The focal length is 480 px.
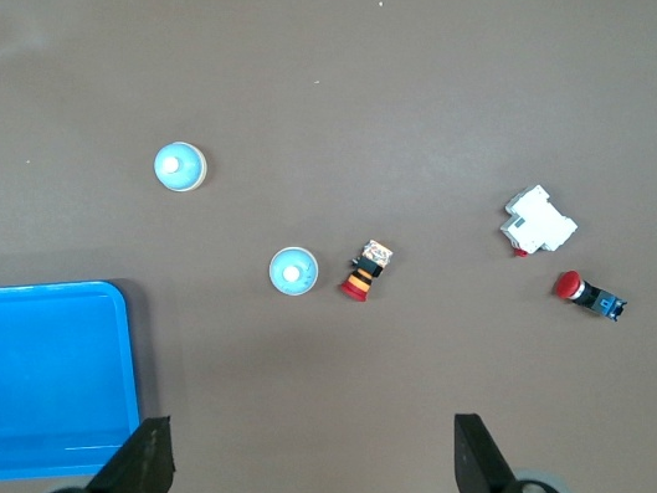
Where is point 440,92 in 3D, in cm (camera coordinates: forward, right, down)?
(61.7, 14.4, -19.9)

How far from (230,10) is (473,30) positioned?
1.037 ft

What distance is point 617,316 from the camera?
59.0 centimetres

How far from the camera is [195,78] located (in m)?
0.64

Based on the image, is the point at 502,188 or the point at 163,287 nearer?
the point at 502,188

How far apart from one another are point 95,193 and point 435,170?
18.02 inches

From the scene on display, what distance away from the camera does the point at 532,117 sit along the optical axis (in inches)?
24.03

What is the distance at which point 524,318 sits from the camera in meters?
0.63

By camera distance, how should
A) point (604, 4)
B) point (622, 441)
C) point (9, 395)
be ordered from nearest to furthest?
point (604, 4), point (622, 441), point (9, 395)

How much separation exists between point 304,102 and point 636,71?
0.43 metres

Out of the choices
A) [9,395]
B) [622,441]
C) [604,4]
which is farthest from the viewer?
[9,395]

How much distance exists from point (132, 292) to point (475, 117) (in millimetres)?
515

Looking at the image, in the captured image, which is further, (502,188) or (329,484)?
(329,484)

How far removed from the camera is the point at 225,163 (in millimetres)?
643

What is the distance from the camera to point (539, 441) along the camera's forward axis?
25.20 inches

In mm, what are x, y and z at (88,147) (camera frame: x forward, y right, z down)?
(655, -323, -134)

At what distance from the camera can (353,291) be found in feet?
2.01

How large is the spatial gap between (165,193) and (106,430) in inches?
13.55

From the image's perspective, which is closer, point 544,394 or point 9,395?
point 544,394

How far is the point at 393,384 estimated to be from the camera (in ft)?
2.13

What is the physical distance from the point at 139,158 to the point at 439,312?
1.478ft

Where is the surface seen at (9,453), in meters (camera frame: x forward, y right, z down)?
(0.690, -0.453, 0.295)

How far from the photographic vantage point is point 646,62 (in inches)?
23.42
